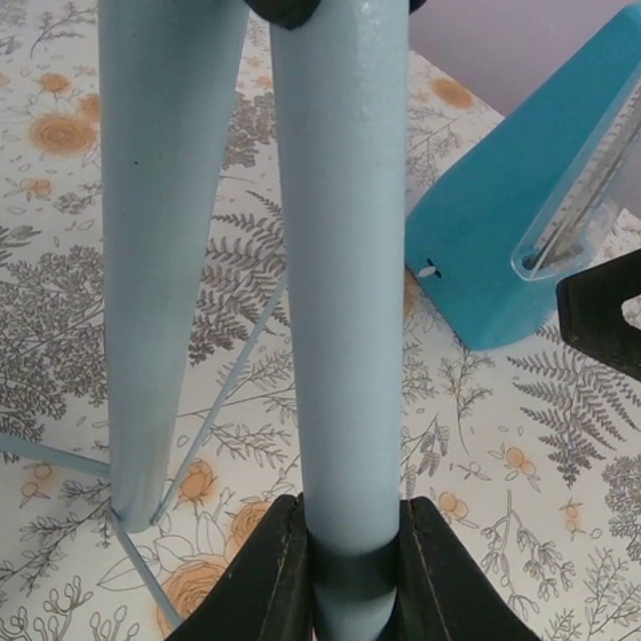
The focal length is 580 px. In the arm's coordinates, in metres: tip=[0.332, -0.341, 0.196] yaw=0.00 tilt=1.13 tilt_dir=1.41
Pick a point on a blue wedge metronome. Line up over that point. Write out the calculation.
Blue wedge metronome: pixel (522, 229)
Spot straight below the gripper: (355, 527)
Error right in the picture: about 0.134 m
Error up in the picture: about 0.214 m
Picture right, in the arm's axes = (cos(yaw), sin(yaw)) = (cos(0.00), sin(0.00)) = (1.000, 0.000)
Picture up, in the arm's axes = (-sin(yaw), cos(yaw)) = (0.000, 1.000)
Move = error right * picture right + error up * picture up = 0.134 * (1.000, 0.000) + 0.214 * (0.000, 1.000) = (0.134, 0.214) m
Goal = tip + move = (0.332, -0.341) + (0.134, 0.214) = (0.466, -0.127) m
Distance to move = sqrt(0.134^2 + 0.214^2) = 0.252 m
Lined up to begin with (within 0.02 m)? 0.252 >= 0.02, so no
